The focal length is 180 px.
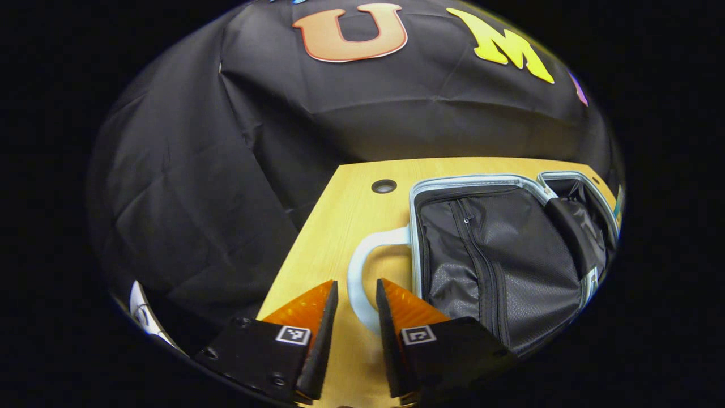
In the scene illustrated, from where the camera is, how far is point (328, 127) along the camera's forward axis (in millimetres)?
400

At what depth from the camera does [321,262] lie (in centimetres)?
20.6

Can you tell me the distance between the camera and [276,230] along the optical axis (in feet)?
1.56

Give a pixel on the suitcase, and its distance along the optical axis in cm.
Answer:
(498, 255), 14.4 cm

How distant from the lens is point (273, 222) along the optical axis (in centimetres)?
46.8

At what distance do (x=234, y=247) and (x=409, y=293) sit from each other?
0.51m

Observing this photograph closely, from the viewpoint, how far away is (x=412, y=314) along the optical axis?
84 millimetres

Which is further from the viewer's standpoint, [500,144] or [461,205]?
[500,144]

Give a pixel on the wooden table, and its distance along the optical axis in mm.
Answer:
[340, 226], 262 mm

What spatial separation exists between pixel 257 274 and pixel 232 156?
0.40 meters

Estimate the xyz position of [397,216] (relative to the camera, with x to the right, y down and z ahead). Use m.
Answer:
(0.055, 0.017, 0.266)

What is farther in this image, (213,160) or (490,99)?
(213,160)

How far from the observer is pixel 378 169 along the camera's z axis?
1.383ft

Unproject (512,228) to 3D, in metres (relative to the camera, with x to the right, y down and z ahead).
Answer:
(0.183, 0.030, 0.160)

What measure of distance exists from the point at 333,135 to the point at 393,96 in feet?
0.61

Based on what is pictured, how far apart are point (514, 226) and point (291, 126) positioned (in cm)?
50.8

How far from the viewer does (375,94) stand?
1.091 ft

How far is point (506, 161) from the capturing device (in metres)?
0.37

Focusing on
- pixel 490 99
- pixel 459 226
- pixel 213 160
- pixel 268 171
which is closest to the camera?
pixel 459 226
